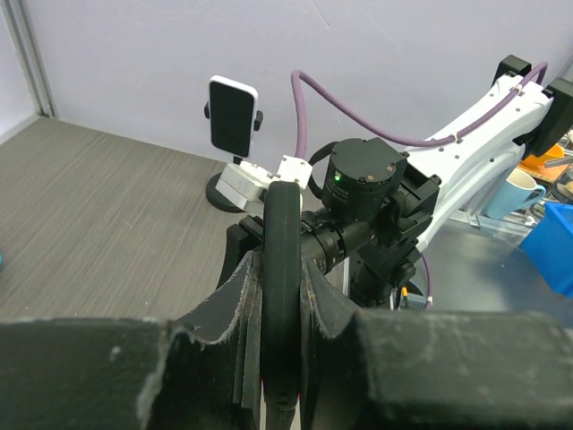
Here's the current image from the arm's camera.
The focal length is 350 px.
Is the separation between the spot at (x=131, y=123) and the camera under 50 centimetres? no
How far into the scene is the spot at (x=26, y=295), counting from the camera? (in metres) 0.483 metres
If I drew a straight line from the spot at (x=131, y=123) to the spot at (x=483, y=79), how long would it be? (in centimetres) 74.2 centimetres
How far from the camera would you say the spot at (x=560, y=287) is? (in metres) 0.667 metres
